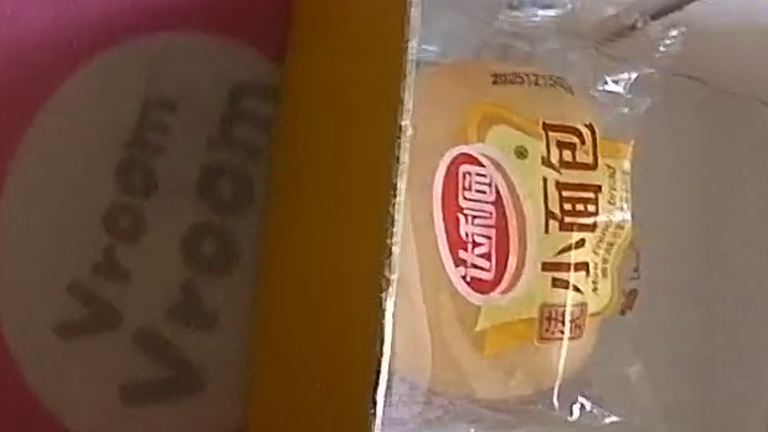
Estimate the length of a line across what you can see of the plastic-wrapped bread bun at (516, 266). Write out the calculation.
Actual size ≈ 6.9 cm
Edge pixels: (505, 399), (534, 71)
Apparent size = √((534 - 505)² + (399 - 71)²) = 329 px
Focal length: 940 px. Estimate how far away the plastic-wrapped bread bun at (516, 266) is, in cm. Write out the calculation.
Depth = focal length · actual size / apparent size = 940 · 6.9 / 329 = 19.7 cm
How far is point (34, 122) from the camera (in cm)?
19.2
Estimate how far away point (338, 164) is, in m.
0.150
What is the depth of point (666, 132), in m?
0.217
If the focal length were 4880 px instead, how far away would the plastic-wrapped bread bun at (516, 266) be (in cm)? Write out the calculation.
Depth = focal length · actual size / apparent size = 4880 · 6.9 / 329 = 102.3 cm
